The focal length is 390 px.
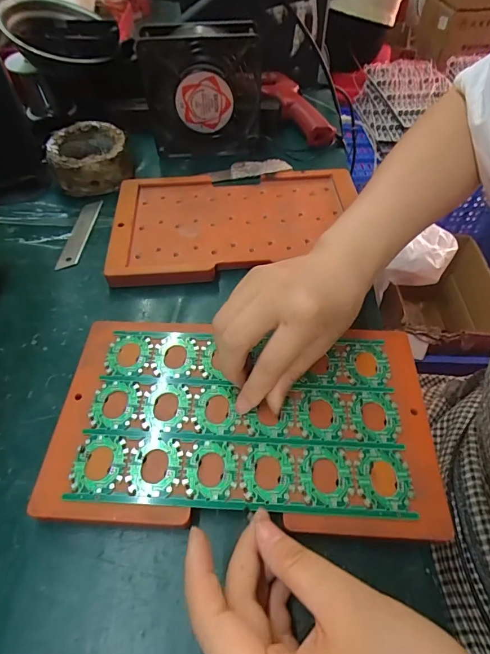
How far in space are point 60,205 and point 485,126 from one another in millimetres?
393

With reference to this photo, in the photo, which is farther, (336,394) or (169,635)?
(336,394)

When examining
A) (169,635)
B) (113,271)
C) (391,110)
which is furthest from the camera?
(391,110)

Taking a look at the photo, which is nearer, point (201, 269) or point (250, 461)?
point (250, 461)

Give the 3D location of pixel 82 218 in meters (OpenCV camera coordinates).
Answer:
(-0.166, -0.111, 0.401)

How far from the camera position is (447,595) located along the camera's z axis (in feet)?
0.90

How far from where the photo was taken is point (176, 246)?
35.7cm

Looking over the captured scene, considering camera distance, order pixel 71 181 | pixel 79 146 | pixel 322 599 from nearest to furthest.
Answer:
pixel 322 599 → pixel 71 181 → pixel 79 146

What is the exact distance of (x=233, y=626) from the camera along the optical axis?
0.504 ft

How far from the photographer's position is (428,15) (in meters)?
1.97

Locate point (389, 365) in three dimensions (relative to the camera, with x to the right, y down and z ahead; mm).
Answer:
(103, 28, 278)

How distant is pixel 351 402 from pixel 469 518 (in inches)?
4.53

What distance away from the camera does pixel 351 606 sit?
157mm

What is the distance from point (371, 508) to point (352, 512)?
0.036 feet

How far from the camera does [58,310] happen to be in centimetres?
33.0

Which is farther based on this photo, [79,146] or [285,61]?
[285,61]

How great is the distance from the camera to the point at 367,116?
1088mm

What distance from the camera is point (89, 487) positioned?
0.23 m

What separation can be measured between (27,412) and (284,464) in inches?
7.21

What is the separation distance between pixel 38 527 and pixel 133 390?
0.10 m

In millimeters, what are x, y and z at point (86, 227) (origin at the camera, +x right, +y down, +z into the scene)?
(-159, -100, 394)

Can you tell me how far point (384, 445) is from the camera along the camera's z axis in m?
0.24

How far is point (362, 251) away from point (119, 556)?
0.25m
